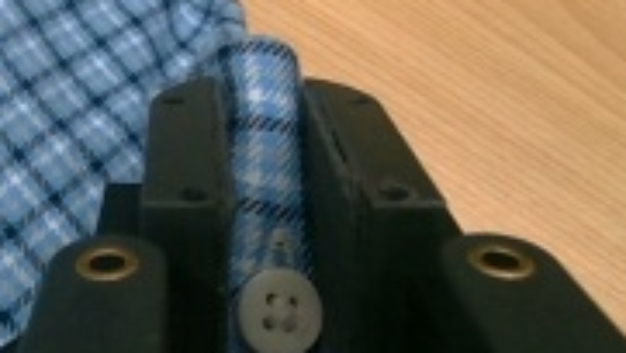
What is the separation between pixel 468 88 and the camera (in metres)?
0.217

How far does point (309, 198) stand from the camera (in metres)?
0.101

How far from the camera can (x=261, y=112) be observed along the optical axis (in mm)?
114

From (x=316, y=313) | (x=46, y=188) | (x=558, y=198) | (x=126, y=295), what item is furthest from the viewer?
(x=558, y=198)

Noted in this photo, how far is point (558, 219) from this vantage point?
207 millimetres

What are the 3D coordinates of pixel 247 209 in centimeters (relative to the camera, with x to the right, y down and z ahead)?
(-0.9, 0.4, 9.9)

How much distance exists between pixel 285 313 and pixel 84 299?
0.101 feet

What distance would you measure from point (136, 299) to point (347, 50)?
6.02 inches

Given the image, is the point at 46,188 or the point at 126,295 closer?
the point at 126,295

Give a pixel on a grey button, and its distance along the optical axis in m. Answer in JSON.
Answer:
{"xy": [281, 316], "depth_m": 0.092}

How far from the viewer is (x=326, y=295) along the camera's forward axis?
9.1cm

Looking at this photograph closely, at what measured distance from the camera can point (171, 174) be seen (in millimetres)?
82

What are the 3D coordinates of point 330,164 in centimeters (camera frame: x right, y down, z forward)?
(0.2, -0.2, 9.2)

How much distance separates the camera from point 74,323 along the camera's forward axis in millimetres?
63

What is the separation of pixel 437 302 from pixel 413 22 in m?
0.157

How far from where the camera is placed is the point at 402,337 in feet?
0.275

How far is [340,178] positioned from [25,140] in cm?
9.1

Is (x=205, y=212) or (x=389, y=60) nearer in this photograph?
(x=205, y=212)
